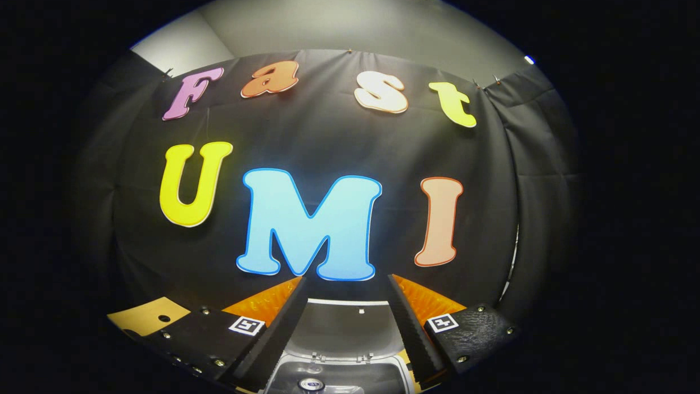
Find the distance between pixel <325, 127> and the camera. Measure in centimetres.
Depth: 45.7cm.
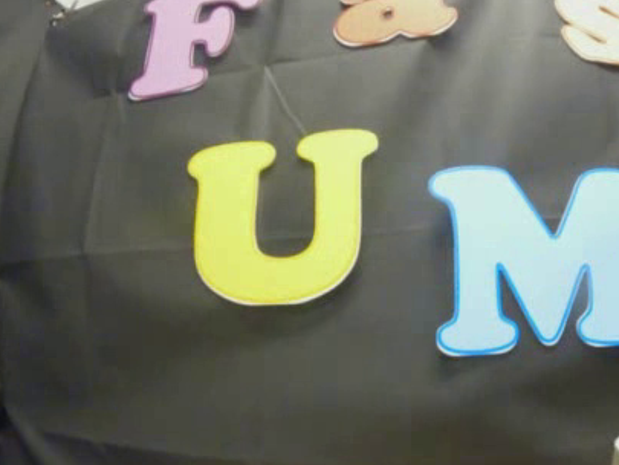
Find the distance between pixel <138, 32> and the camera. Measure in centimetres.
Depth: 103.5cm.
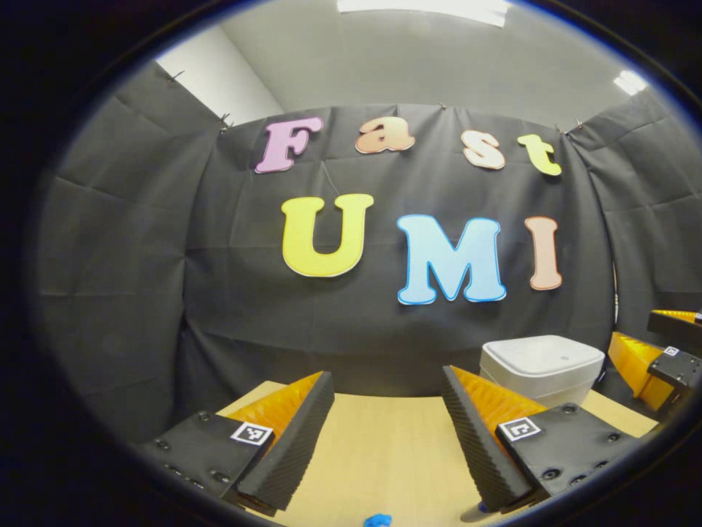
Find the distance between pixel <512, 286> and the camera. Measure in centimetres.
Depth: 69.8cm.
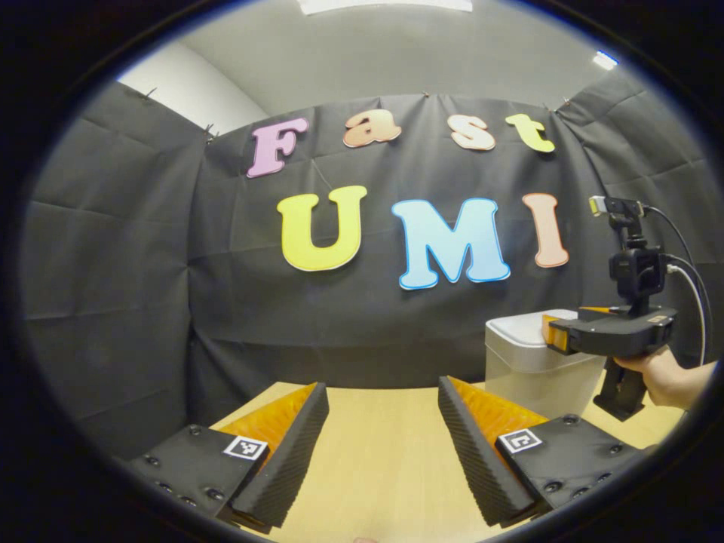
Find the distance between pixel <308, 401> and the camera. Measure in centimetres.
Depth: 11.8cm.
